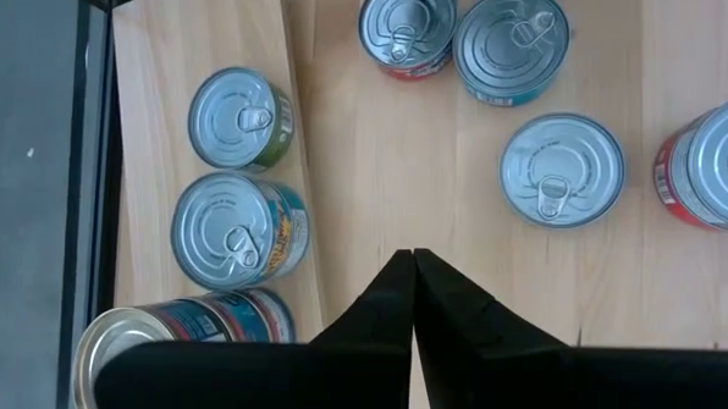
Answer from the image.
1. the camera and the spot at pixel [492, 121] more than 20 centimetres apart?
yes
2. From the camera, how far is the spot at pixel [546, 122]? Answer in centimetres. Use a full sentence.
The spot at pixel [546, 122] has a depth from the camera of 29.2 centimetres.
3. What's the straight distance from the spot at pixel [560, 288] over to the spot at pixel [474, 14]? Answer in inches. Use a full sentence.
In the real scene, the spot at pixel [560, 288] and the spot at pixel [474, 14] are separated by 9.0 inches, point to point.
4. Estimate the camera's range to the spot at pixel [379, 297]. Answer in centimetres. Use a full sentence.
Seen from the camera, the spot at pixel [379, 297] lies at a depth of 7.8 centimetres.
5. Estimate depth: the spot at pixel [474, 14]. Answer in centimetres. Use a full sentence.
Relative to the camera, the spot at pixel [474, 14] sits at a depth of 31.2 centimetres.
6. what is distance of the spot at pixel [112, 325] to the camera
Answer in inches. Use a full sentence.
The distance from the camera to the spot at pixel [112, 325] is 9.0 inches.
